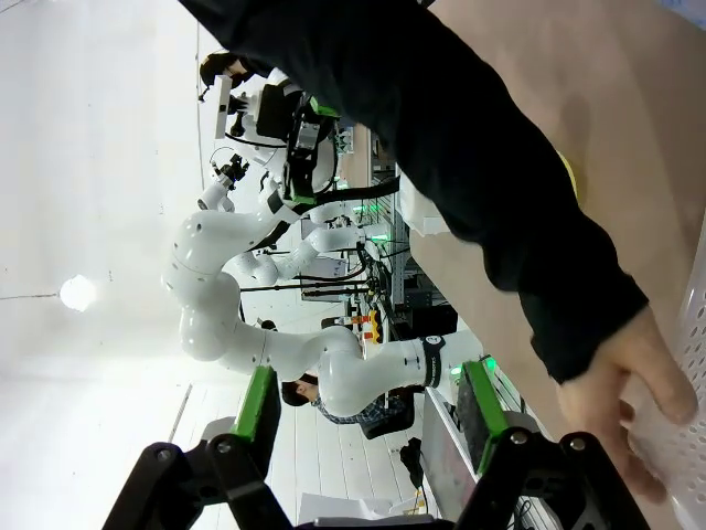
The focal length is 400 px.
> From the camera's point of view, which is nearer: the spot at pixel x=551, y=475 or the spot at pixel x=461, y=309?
I'd say the spot at pixel x=551, y=475.
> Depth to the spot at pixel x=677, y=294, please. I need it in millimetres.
That's 231 millimetres.
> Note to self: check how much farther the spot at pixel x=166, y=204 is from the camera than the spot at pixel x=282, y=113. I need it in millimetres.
Something like 3626 millimetres.
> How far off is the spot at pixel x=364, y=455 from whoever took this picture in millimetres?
I'd say 2931 millimetres.
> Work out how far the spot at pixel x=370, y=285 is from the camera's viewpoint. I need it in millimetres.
Somewhere near 2366 millimetres.
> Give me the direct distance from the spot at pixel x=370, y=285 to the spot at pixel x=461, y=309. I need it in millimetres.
Just about 1674 millimetres.
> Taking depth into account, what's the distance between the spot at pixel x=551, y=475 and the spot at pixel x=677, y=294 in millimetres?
Best guess: 246 millimetres.
